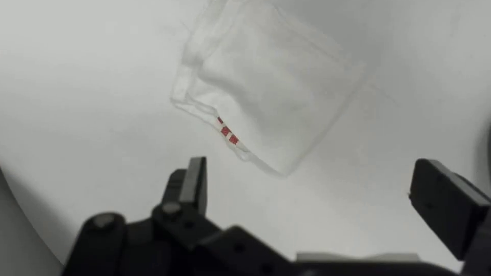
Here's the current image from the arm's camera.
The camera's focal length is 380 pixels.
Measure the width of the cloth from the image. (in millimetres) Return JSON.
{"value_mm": 188}

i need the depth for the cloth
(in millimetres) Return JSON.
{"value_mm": 418}

